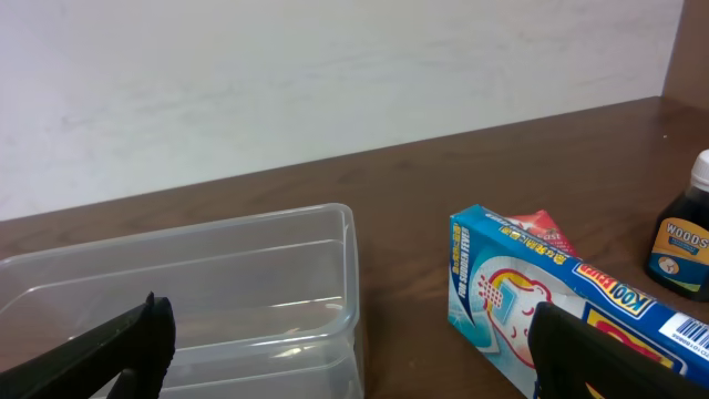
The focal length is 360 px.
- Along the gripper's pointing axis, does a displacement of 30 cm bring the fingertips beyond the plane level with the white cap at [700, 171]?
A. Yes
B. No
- A
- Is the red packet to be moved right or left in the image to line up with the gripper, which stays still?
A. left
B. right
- A
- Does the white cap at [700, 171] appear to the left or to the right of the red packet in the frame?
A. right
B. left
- A
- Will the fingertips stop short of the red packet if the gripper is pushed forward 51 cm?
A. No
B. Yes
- A
